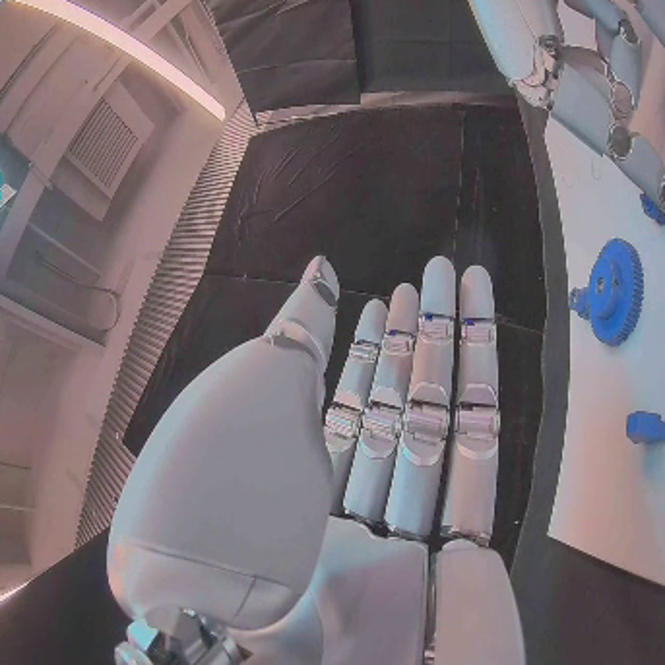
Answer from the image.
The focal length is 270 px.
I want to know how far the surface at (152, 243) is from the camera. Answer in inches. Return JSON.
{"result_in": 55.1}
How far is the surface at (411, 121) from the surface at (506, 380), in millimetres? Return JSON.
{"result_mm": 889}
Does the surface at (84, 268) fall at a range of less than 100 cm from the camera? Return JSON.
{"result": false}
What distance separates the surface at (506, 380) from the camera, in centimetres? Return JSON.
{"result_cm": 61.6}
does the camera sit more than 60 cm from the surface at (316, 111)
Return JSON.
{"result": true}
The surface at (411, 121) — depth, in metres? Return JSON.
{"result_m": 0.983}
